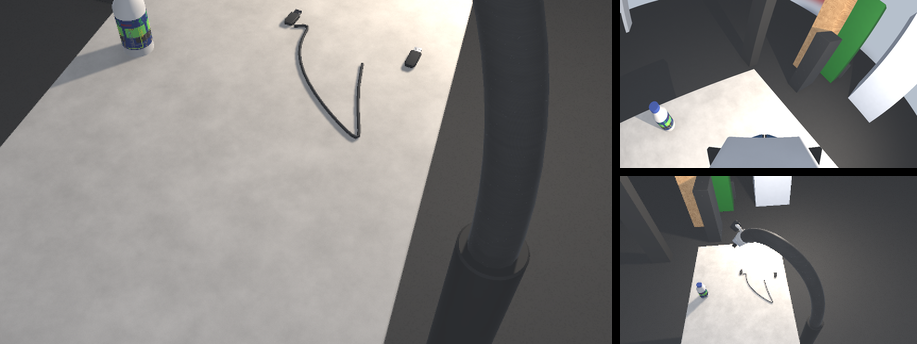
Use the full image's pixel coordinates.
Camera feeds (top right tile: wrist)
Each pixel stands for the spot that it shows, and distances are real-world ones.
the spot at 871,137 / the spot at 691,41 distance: 2.77 m
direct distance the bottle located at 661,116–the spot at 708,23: 2.17 m
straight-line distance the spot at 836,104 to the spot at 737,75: 1.42 m
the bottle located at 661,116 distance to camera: 0.28 m
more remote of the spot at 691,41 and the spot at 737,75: The spot at 691,41
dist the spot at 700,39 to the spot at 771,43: 1.06 m
